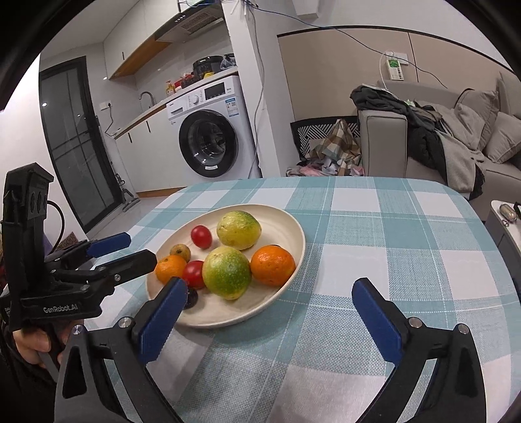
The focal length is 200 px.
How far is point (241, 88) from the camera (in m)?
0.956
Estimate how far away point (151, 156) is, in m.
1.581
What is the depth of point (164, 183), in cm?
174.2
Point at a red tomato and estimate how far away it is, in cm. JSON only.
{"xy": [201, 237], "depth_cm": 25.1}
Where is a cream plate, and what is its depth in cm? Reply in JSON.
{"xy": [212, 310], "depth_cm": 18.1}
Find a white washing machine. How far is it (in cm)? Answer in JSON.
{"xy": [214, 147], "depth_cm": 138.5}
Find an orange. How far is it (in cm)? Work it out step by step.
Location: (272, 265)
Edge pixels: (253, 253), (289, 277)
Span in pixels = √((289 - 253)² + (277 - 253)²) = 43 px
True span ≈ 3.8 cm
Distance from the camera = focal length × true span / span in pixels = 200 × 3.8 / 43 = 17.7 cm
